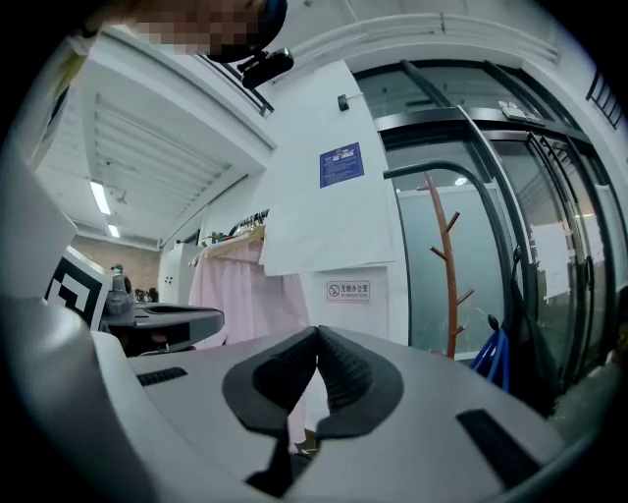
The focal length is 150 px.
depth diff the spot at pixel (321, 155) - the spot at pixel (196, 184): -737 millimeters.
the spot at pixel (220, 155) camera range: 1091 millimeters.
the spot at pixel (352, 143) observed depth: 895 millimeters.
